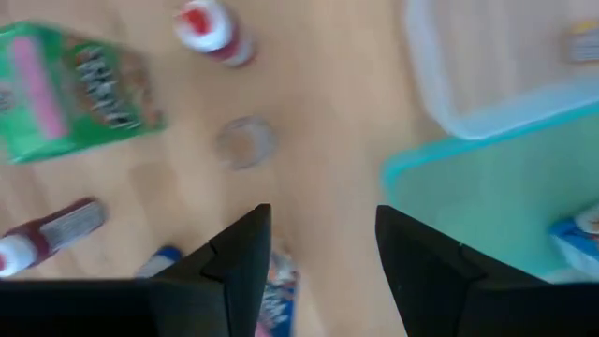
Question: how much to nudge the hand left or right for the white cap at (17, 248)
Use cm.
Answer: 22.1cm to the left.

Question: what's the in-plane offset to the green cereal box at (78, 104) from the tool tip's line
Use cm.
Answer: 14.7cm to the left / 2.6cm up.

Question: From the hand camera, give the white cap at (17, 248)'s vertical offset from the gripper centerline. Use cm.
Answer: 8.1cm down.

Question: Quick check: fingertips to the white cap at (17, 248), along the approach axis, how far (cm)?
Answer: Around 9.4cm.

